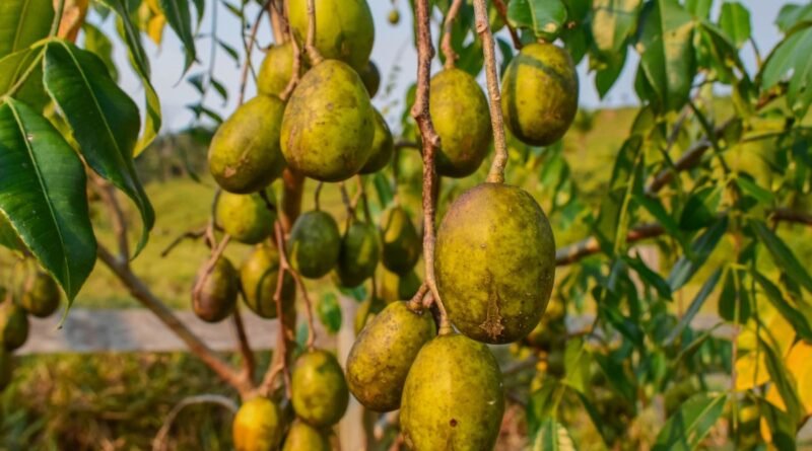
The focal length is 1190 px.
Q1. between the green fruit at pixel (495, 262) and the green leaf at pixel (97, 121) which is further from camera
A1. The green leaf.

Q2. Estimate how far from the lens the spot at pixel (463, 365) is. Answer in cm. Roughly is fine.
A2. Roughly 51 cm.

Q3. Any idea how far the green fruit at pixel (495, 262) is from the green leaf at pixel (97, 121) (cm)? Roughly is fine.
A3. Roughly 22 cm.

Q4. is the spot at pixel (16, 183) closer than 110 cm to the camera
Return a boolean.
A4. True

